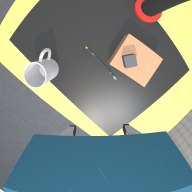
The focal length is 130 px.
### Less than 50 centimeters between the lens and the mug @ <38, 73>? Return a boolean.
true

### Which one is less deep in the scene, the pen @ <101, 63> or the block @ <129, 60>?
The block is nearer the lens.

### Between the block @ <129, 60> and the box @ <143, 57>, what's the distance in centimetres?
roughly 5.4 centimeters

